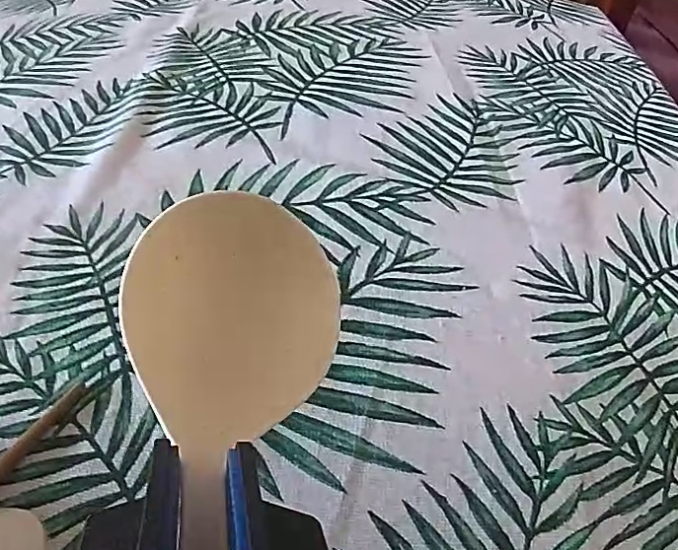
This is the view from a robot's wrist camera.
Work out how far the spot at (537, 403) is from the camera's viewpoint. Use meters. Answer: Approx. 0.200 meters.
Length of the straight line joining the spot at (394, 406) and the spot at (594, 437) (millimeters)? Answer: Approx. 73 millimeters.
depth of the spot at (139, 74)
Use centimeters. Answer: Approx. 35.0 centimeters.
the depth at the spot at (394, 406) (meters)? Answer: Approx. 0.196 meters.
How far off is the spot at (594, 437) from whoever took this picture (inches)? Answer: Approx. 7.6 inches.
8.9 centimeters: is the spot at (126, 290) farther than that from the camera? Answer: Yes.
